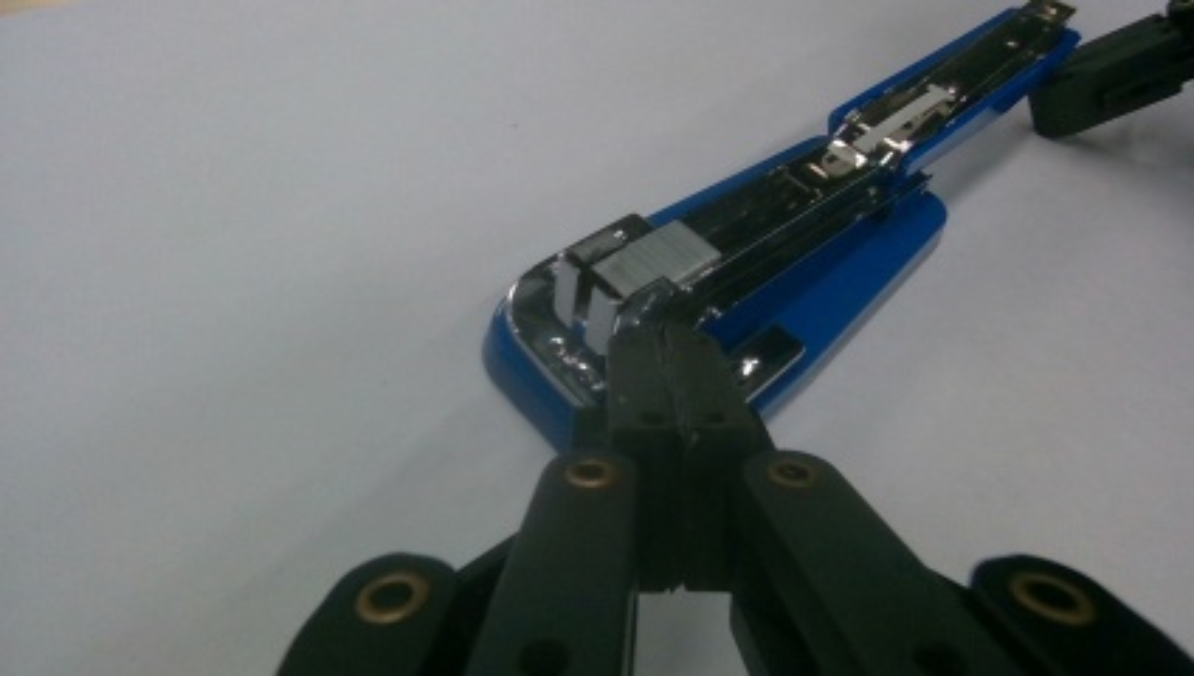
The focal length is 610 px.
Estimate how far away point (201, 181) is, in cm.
16.5
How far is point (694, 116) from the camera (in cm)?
20.9
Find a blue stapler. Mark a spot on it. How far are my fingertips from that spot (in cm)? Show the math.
Where the fingertips would meet: at (649, 378), depth: about 11.4 cm
Blue stapler: at (764, 263), depth: about 13.0 cm
Ahead = object depth - fingertip depth = 13.0 - 11.4 = 1.6 cm
Right of the fingertips: about 2.6 cm
Down from the fingertips: about -2.3 cm
Distance = sqrt(ahead^2 + right^2 + down^2) = sqrt(1.6^2 + 2.6^2 + (-2.3)^2) = 3.8 cm
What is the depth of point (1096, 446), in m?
0.141
